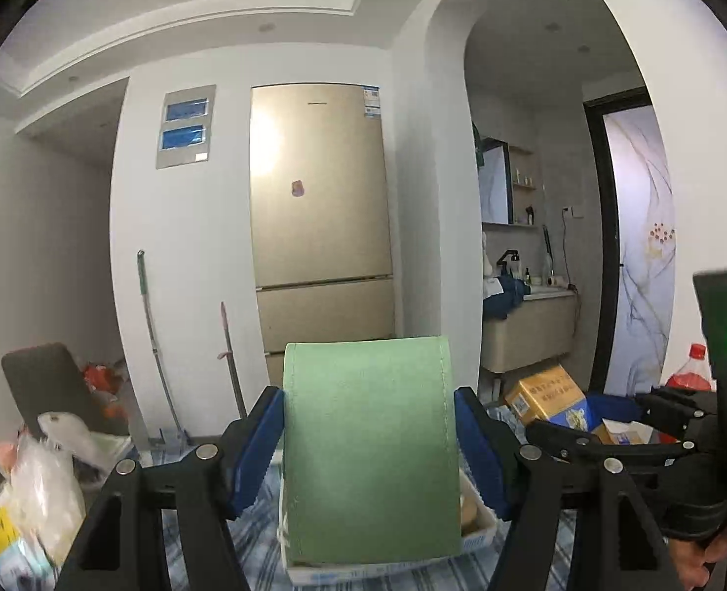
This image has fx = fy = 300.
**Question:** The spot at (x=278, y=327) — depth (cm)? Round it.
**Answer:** Roughly 109 cm from the viewpoint.

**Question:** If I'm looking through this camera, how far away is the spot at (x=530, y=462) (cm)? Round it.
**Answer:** It's 6 cm away.

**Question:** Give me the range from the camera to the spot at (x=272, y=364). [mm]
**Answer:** Around 1103 mm.

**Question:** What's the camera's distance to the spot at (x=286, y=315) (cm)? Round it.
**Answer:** Depth: 110 cm.

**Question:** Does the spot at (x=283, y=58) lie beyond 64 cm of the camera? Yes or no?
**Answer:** yes

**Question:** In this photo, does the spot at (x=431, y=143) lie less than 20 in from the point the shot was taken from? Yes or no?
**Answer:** no

